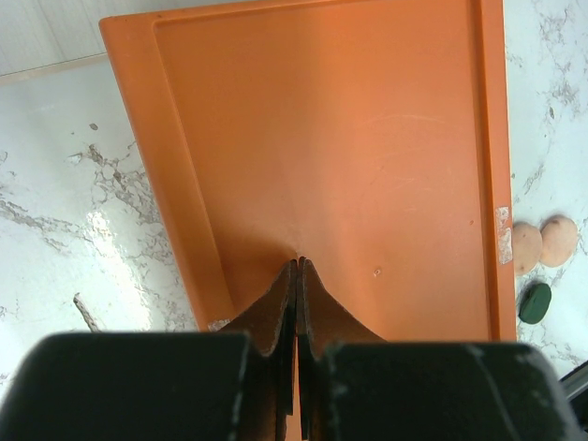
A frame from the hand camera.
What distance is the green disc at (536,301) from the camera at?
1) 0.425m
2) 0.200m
1

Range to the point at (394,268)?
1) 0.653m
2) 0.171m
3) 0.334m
2

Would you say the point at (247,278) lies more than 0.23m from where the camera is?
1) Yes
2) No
2

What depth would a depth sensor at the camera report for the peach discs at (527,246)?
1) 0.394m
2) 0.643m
1

